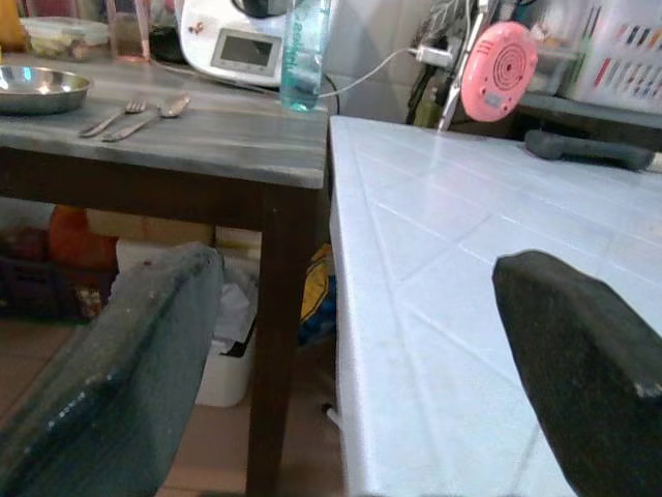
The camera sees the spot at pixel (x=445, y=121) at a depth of 0.76 metres.
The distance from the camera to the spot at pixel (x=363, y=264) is 0.28 metres.
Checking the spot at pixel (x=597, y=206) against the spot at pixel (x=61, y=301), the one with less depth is the spot at pixel (x=597, y=206).
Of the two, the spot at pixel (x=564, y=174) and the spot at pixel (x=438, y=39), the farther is the spot at pixel (x=438, y=39).
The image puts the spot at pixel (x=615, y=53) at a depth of 0.69 metres.
